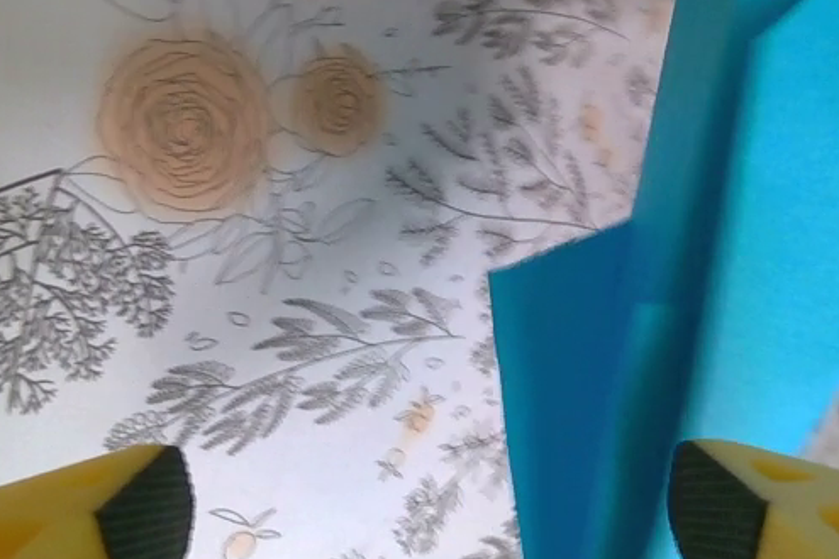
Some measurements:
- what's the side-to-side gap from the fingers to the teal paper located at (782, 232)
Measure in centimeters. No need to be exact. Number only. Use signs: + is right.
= 5
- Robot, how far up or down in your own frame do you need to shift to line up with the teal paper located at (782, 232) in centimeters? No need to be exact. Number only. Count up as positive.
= 3
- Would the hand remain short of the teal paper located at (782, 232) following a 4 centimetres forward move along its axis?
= no
